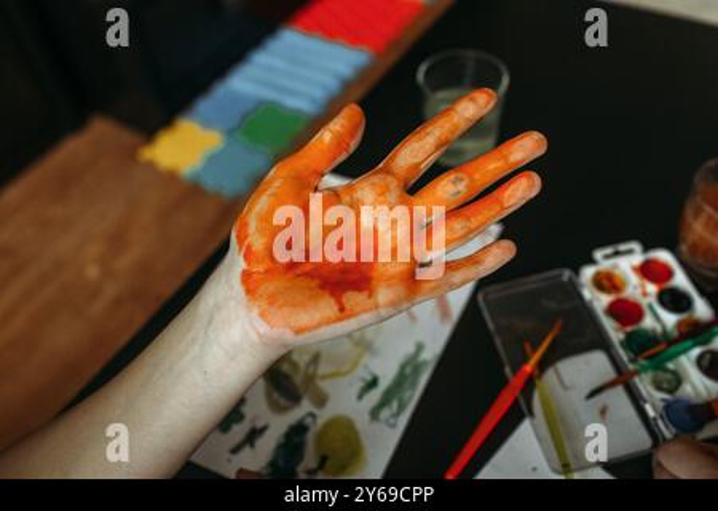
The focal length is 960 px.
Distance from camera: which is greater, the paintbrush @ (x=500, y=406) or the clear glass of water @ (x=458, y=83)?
clear glass of water

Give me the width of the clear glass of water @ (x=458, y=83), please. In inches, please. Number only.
3.0

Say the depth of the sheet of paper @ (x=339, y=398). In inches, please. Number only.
28.5

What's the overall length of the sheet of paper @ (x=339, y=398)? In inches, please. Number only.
10.8

